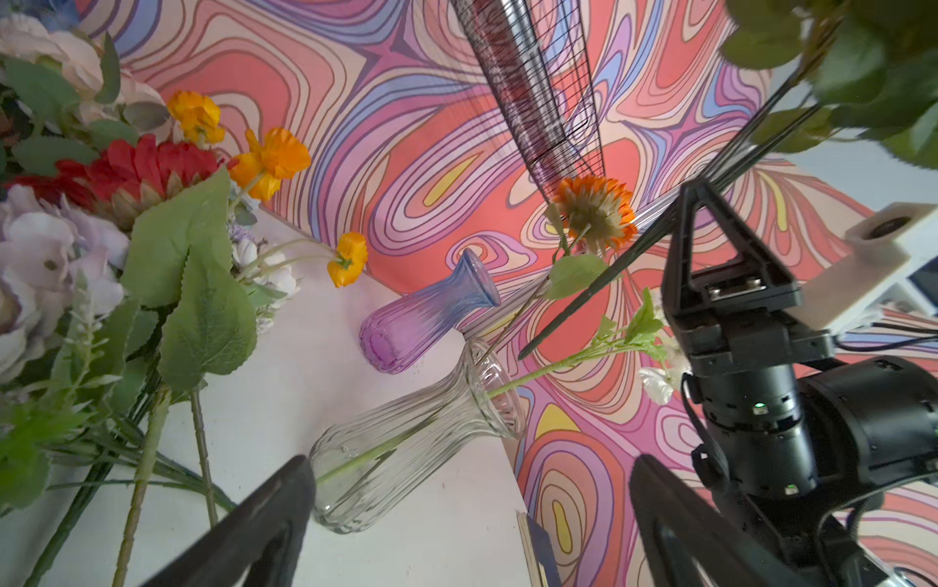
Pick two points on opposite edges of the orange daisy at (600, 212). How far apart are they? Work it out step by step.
Real size ≈ 8.0 cm
Edge pixels: (562, 219), (630, 207)
Size in pixels = √((630 - 562)² + (219 - 207)²) = 69 px
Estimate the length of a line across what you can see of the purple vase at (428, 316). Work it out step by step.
Real size ≈ 8.2 cm
Edge pixels: (412, 292), (442, 337)
Size in pixels = √((442 - 412)² + (337 - 292)²) = 54 px
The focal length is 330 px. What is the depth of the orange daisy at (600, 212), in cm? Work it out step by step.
Depth = focal length × real size / size in pixels = 330 × 8.0 / 69 = 38.3 cm
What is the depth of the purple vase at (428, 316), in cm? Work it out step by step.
Depth = focal length × real size / size in pixels = 330 × 8.2 / 54 = 50.1 cm
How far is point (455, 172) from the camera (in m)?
0.635
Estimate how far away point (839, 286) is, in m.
0.198
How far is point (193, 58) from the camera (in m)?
0.385
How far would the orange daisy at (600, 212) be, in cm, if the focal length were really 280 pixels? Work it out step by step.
Depth = focal length × real size / size in pixels = 280 × 8.0 / 69 = 32.5 cm
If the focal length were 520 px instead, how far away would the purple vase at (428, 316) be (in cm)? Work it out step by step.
Depth = focal length × real size / size in pixels = 520 × 8.2 / 54 = 79.0 cm
